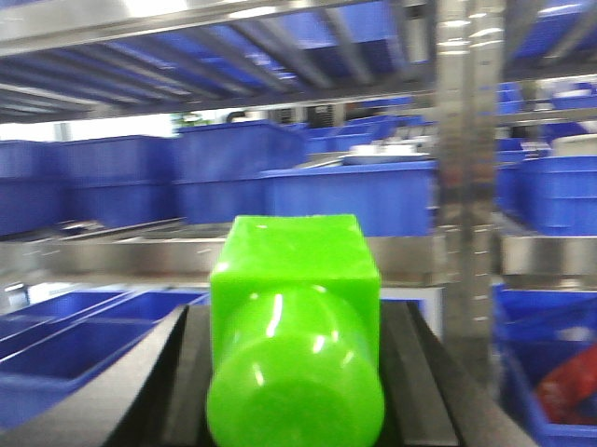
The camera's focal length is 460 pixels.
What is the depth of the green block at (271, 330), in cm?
9.0
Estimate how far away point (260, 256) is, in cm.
9.5
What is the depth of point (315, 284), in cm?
8.7
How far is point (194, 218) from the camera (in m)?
1.273
